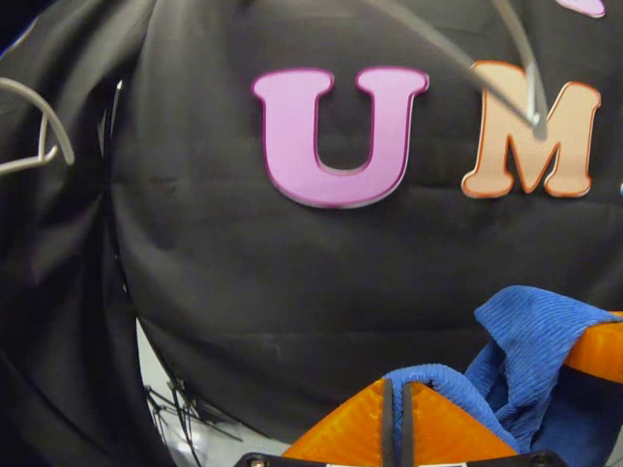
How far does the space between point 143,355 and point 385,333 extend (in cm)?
69.6

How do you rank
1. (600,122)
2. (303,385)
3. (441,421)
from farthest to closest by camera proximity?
(303,385), (600,122), (441,421)

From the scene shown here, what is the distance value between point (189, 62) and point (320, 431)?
65.4 centimetres

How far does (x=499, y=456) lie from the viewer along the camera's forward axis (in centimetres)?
5.7

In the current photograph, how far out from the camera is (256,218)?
0.570m

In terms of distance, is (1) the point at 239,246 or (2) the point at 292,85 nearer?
(2) the point at 292,85

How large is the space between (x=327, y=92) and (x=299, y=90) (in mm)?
49

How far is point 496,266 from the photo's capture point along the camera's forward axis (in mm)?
524

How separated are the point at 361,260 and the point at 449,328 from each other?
0.258m

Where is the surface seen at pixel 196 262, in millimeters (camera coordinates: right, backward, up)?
(-239, -602, -63)

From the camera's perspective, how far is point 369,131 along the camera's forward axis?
0.503 meters

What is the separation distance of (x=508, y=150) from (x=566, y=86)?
21.6 cm

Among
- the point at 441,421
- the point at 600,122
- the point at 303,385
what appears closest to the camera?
the point at 441,421

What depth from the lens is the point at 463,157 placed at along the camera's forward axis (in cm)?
47.5

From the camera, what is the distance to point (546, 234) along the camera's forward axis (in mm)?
485

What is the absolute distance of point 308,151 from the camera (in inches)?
20.69

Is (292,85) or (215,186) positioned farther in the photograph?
(215,186)

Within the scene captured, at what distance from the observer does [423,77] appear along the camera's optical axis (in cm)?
44.3

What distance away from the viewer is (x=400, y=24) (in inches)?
16.22

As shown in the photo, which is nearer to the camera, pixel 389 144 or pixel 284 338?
pixel 389 144

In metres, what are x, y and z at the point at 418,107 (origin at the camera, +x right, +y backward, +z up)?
(0.169, -0.466, 0.248)

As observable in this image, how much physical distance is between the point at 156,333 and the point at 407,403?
0.767m

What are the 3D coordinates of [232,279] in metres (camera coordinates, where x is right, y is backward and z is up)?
(-0.162, -0.604, -0.102)
